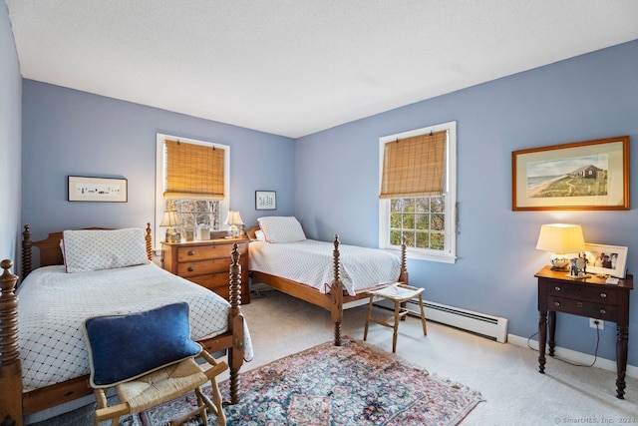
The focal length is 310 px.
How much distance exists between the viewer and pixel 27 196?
313cm

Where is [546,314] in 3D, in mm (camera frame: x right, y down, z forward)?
(1790, 799, 2428)

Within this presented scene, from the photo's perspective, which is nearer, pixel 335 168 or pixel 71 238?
pixel 71 238

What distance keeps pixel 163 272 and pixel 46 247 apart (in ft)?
4.71

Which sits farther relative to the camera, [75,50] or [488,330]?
[488,330]

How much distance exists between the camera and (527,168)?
112 inches

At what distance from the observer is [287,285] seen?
3.63 m

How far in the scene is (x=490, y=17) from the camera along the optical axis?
2.09 m

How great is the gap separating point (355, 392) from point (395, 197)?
2.37m

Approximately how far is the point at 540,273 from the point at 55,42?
427 centimetres

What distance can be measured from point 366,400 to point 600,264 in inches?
83.4

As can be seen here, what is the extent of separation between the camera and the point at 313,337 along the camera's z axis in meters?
3.06

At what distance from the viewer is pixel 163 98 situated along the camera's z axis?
3592 millimetres

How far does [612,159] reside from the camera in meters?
2.44

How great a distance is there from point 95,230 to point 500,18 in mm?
3969

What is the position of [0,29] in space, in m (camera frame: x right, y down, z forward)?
(-1.87, -1.08, 1.82)

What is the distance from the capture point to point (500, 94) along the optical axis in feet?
9.95

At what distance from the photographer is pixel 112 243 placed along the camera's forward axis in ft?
10.1

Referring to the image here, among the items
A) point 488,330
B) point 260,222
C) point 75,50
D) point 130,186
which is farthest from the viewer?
point 260,222

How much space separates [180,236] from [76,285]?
1.73m

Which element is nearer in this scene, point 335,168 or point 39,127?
point 39,127

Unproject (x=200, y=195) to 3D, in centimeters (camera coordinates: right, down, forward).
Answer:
(-164, -25, 429)

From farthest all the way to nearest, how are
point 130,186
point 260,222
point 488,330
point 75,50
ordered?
point 260,222
point 130,186
point 488,330
point 75,50
